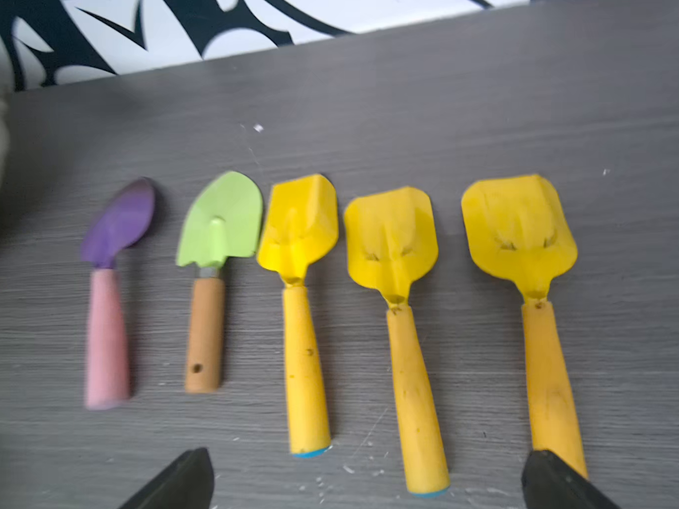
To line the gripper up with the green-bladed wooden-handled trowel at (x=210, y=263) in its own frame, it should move 0.141 metres to the left and 0.028 metres down.
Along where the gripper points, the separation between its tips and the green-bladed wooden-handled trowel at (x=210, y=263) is 0.187 metres.
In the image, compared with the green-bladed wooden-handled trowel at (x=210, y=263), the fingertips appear lower.
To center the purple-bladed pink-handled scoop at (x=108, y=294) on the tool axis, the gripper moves 0.222 metres to the left and 0.047 metres down.
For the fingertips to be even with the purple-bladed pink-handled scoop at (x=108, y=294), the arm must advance 0.171 metres.
